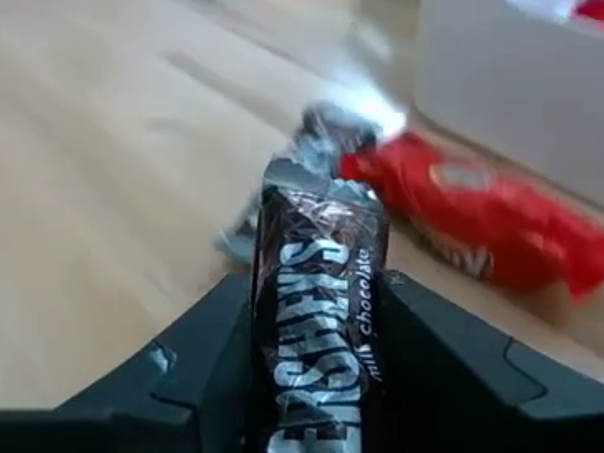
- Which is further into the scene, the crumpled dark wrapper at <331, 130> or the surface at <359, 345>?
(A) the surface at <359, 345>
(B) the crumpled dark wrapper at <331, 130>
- (B)
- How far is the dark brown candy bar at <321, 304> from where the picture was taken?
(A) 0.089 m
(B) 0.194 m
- (A)
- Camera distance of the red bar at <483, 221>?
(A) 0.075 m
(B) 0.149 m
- (B)
